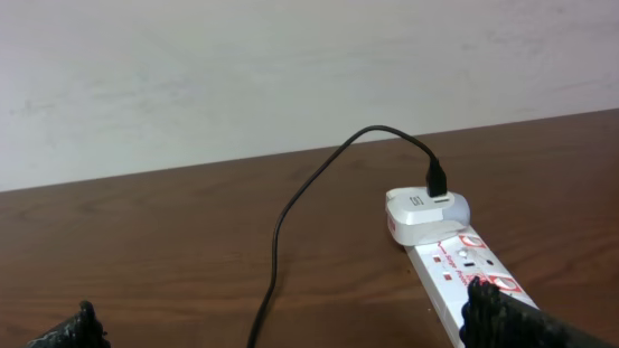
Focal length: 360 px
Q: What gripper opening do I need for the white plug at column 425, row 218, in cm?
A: Just about 4.6 centimeters.
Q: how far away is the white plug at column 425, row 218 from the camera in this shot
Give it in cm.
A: 32.1 centimeters.
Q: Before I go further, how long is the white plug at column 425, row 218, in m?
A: About 0.070 meters, I think.
